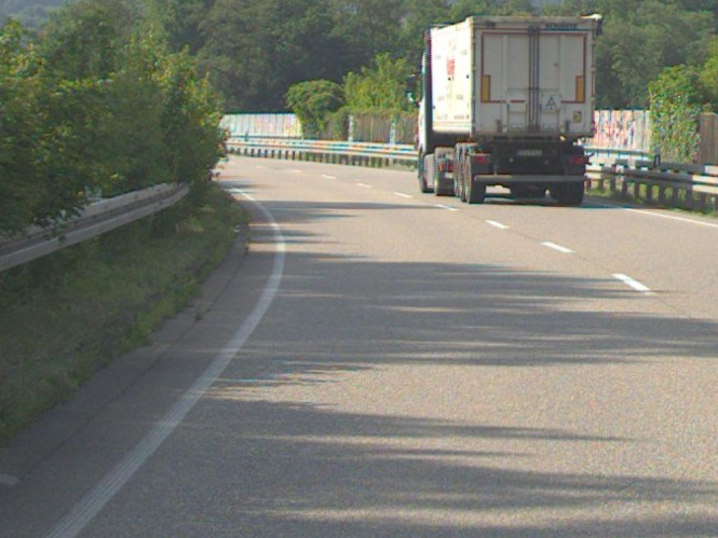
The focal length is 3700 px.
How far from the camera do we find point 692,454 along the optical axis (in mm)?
17765

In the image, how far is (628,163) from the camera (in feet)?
241

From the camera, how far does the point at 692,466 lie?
1705 cm

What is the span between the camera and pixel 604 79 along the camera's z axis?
238ft

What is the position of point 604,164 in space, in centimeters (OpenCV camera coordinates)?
(490, -209, 7378)

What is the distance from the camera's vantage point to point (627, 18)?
72495 mm

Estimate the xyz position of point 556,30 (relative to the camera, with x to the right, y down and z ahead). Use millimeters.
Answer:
(3887, -4662, 72672)

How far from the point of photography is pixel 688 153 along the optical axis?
260 ft

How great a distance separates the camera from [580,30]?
72.7m

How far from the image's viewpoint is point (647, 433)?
18744 millimetres

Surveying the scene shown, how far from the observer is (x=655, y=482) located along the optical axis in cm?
1629

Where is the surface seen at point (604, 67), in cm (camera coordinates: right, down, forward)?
(483, -396, 7277)
